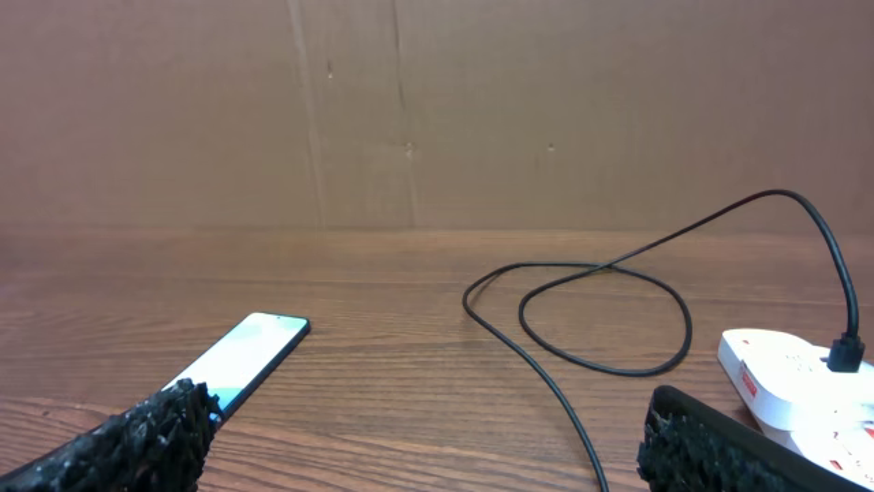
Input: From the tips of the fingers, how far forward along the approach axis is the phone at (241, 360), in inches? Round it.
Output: 10 in or so.
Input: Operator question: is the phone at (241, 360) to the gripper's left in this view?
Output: yep
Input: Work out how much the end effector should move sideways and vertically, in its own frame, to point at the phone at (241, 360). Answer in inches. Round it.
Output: The gripper should go 7 in left and 7 in down.
